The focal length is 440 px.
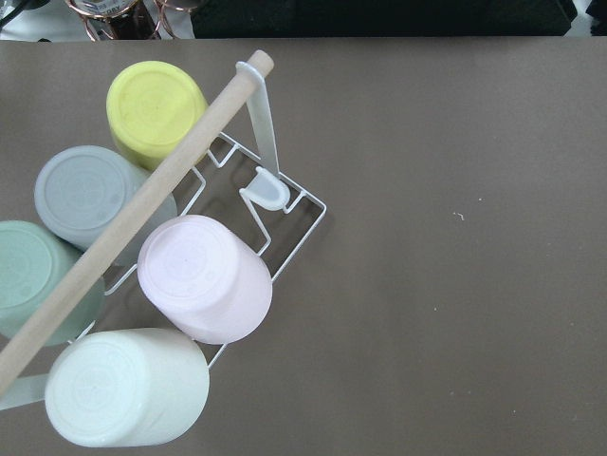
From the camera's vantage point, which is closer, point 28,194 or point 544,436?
point 544,436

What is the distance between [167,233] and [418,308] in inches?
9.70

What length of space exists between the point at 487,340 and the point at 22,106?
0.496m

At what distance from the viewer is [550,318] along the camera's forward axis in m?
0.402

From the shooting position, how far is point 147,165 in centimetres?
28.4

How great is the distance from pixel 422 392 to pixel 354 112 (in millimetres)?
271

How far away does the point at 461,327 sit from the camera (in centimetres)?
39.8

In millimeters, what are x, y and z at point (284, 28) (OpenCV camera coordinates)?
(-20, -207, 453)

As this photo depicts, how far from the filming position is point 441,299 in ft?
1.322

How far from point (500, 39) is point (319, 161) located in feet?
0.779

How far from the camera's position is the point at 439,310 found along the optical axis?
40.1 cm

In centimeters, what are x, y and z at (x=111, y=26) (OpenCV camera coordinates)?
(-20.4, -21.6, 46.6)

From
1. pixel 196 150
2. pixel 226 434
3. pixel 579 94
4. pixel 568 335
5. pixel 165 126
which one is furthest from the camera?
pixel 579 94

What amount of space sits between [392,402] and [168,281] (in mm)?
240

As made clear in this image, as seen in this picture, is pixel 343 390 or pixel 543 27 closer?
pixel 343 390

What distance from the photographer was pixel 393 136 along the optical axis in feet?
1.436

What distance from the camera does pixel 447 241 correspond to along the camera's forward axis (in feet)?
1.362

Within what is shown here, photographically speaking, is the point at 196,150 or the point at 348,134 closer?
the point at 196,150

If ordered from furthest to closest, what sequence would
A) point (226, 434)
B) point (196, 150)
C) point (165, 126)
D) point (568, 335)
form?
1. point (568, 335)
2. point (226, 434)
3. point (165, 126)
4. point (196, 150)

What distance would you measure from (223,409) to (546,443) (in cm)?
28.0

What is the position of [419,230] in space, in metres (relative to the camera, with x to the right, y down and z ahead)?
(0.109, 0.000, 0.417)

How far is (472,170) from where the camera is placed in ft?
1.417

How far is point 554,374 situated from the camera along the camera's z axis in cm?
39.1
